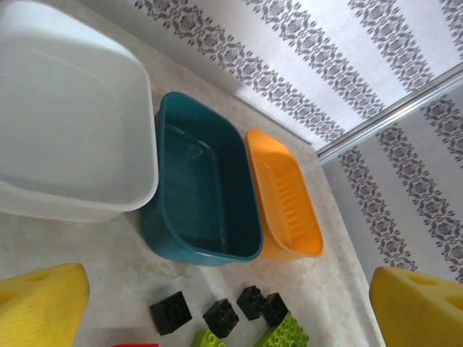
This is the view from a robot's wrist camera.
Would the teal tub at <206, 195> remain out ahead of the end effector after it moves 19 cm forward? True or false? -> true
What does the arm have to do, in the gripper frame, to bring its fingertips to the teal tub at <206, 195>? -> 3.5 cm to the left, then 15.2 cm down, then 31.9 cm forward
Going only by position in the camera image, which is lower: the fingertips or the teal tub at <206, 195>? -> the fingertips
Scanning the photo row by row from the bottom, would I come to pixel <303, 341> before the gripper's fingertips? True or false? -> true
